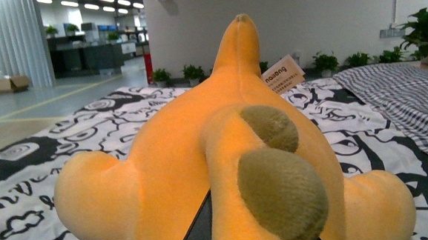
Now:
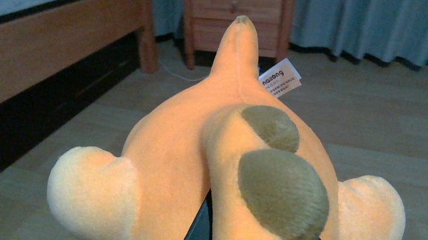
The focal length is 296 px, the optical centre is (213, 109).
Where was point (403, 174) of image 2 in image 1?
out of view
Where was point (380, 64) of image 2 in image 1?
out of view
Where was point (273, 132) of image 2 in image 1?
moved
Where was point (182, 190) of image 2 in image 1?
moved
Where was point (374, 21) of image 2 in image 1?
out of view
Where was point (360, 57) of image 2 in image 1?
out of view
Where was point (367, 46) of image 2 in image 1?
out of view
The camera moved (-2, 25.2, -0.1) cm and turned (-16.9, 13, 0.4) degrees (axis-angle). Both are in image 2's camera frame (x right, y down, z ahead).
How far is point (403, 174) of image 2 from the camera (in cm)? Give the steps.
Same point in image 1: out of view, so can't triangulate
Depth by eye ≈ 82.1 cm
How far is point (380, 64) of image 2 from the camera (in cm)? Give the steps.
Same point in image 1: out of view, so can't triangulate
Depth by eye ≈ 134.8 cm
